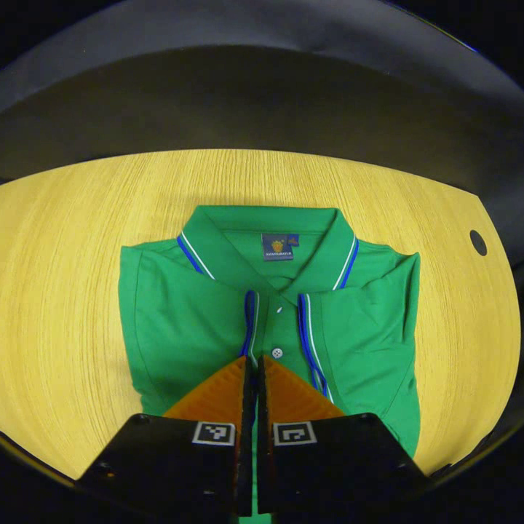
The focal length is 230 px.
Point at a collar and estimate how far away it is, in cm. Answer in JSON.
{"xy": [227, 268], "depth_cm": 20.0}
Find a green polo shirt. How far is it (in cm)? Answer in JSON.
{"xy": [314, 308], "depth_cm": 19.2}
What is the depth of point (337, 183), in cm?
26.8
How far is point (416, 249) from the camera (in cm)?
23.7
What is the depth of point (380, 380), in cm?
17.6
